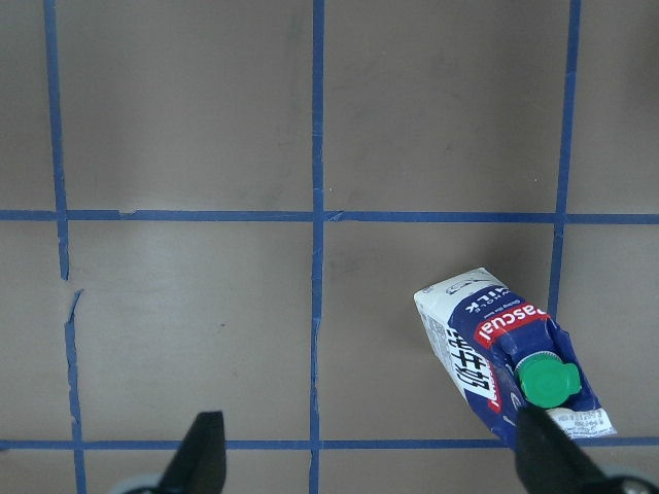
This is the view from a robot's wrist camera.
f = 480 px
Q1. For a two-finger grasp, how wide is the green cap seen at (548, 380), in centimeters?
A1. 3.5

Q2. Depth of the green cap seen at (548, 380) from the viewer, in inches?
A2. 11.5

